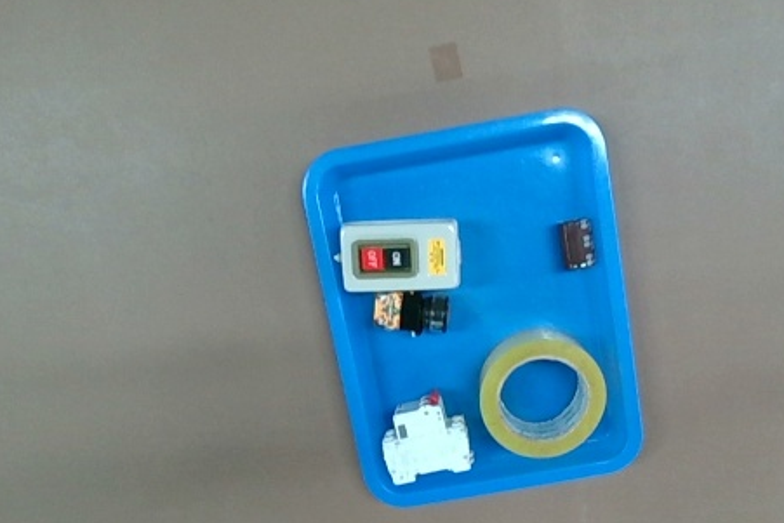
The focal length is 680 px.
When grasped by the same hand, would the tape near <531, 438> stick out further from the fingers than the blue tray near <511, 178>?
no
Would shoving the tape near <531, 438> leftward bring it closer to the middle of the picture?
yes
